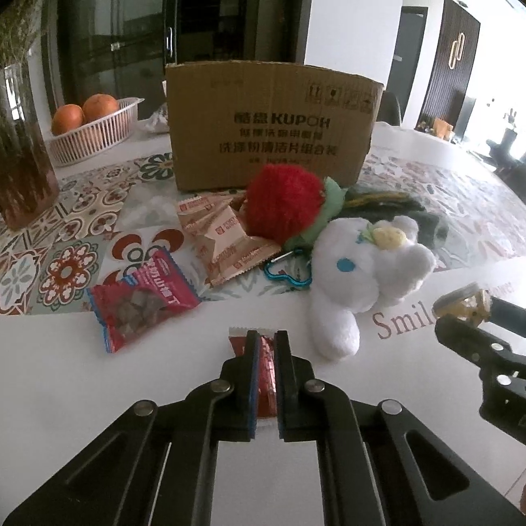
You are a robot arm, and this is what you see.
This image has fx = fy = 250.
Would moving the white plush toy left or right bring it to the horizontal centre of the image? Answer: left
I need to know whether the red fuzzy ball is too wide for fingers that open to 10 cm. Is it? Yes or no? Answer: no
